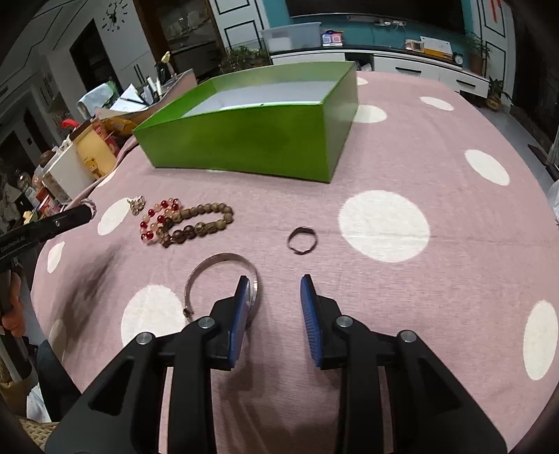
Query: What's the range from the camera to the spot at pixel column 297, row 390? I need it in centimeters.
Result: It's 9.3 centimetres away.
Query: What's the range from the camera to the spot at pixel column 308, row 357? I need it in centimeters.
Result: It's 10.5 centimetres away.
Query: What's the range from the camera to the spot at pixel column 278, row 111? I need it in centimeters.
Result: It's 14.4 centimetres away.
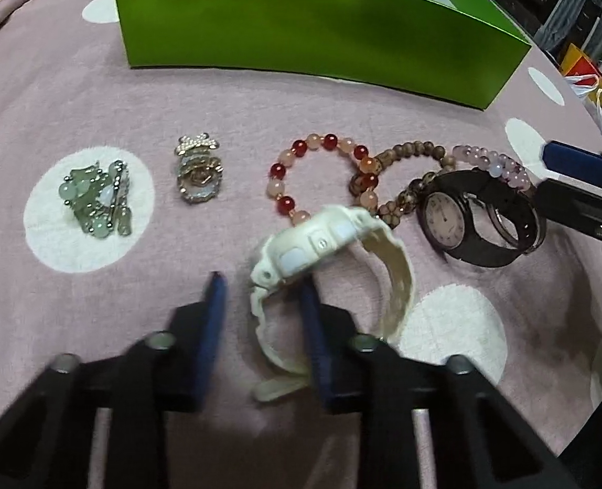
Query: What's the range from the camera to the spot at pixel column 214, row 69? I need it in centimeters.
Result: It's 17.4 centimetres away.
Query: What's the range from the camera to the spot at pixel column 387, row 375? I need it in centimeters.
Result: It's 7.4 centimetres away.
Query: What's the range from the camera to the spot at pixel column 390, row 53? I need it in centimeters.
Result: It's 17.1 centimetres away.
